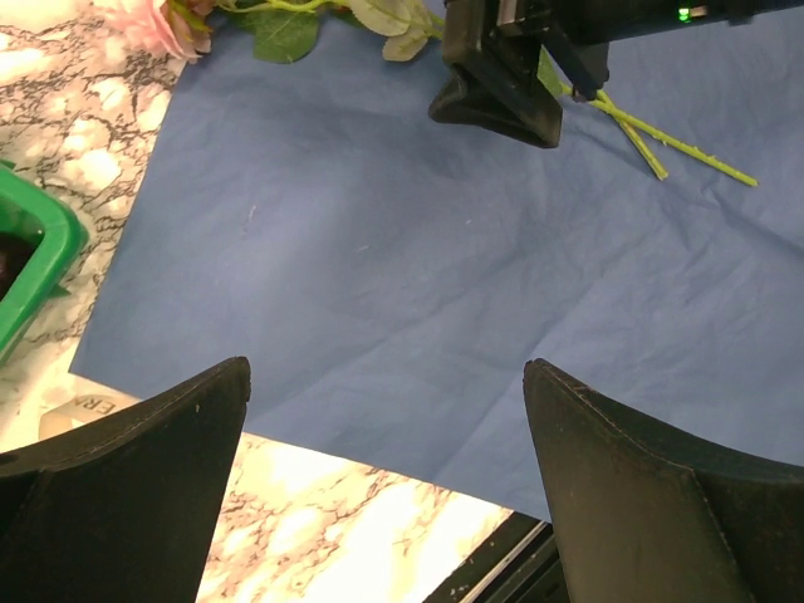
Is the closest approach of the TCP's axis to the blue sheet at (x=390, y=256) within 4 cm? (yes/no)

no

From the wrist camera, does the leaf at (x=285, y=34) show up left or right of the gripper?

left

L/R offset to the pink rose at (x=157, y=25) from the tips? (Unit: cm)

left 11.5 cm

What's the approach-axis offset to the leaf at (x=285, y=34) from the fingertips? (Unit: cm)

22.6 cm

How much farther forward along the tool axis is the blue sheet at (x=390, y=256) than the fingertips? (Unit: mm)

152 mm

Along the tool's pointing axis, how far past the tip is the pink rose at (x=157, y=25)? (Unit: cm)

17.7 cm

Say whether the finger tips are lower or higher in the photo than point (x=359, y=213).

lower

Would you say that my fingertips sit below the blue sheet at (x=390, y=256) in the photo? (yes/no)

yes

